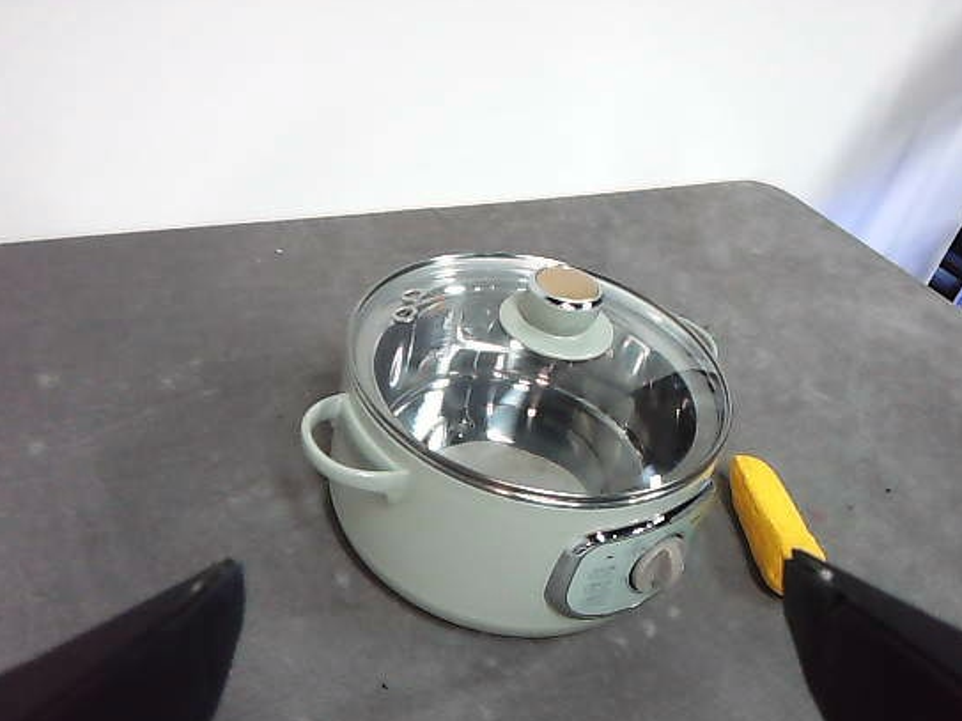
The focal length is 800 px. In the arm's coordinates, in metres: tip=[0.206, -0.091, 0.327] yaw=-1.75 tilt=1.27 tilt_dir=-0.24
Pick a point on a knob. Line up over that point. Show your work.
Knob: at (656, 569)
Where the gripper would land: below the image
Gap right in the image ≈ 0.123 m
Gap up in the image ≈ 0.214 m
Image right, in the arm's axes = (cos(yaw), sin(yaw)) = (cos(-1.75), sin(-1.75)) = (-0.178, -0.984)
Image up, in the arm's axes = (-sin(yaw), cos(yaw)) = (0.984, -0.178)
Move = gap right × image right + gap up × image up = 0.123 × (-0.178, -0.984) + 0.214 × (0.984, -0.178) = (0.189, -0.159) m
New position = tip + move = (0.206, -0.091) + (0.189, -0.159) = (0.395, -0.250) m
Length of the move = √(0.189² + (-0.159)²) = 0.247 m
Lined up to begin with (within 0.02 m)? 0.247 ≥ 0.02, so no
